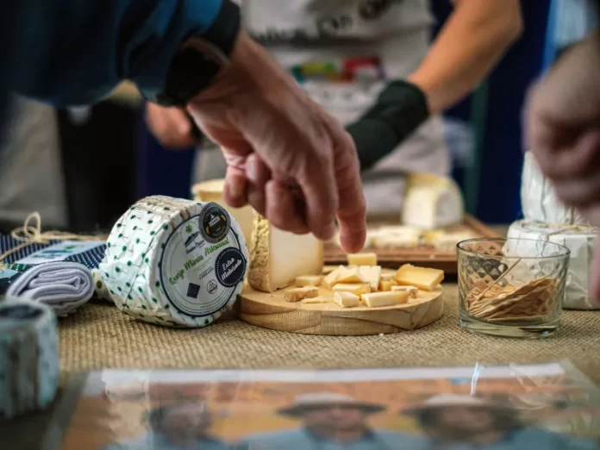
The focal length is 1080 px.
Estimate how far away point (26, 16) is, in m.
0.65
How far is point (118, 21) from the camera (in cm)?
66.2
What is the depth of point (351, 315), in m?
0.83
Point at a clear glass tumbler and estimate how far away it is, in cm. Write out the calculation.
Location: (511, 286)
Edge pixels: (459, 282), (564, 290)
Size in pixels = √((564 − 459)² + (290 − 282)²) = 105 px
True size ≈ 8.0 cm
Depth = focal length × true size ÷ size in pixels = 1080 × 8.0 ÷ 105 = 82.3 cm
